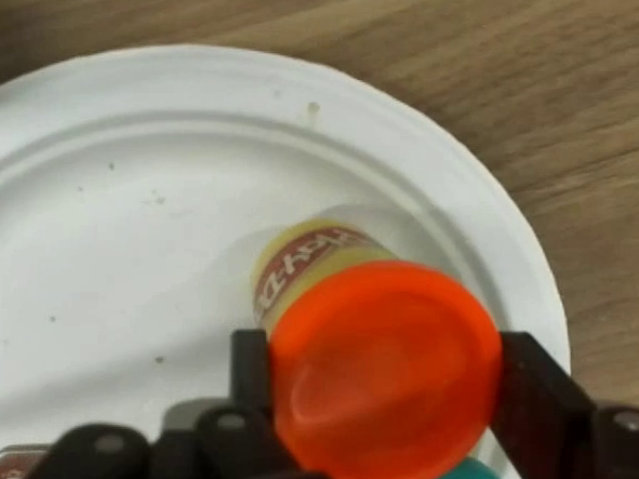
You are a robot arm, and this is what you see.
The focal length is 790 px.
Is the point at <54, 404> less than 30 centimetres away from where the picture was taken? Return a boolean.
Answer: true
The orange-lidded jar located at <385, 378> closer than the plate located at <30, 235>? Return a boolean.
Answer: true
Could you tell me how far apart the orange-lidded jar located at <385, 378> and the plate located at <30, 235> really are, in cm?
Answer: 10.9 centimetres
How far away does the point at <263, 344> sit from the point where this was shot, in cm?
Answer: 15.5 centimetres
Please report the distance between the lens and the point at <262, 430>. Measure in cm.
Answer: 12.1 centimetres
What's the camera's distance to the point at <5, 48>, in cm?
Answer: 19.6 centimetres
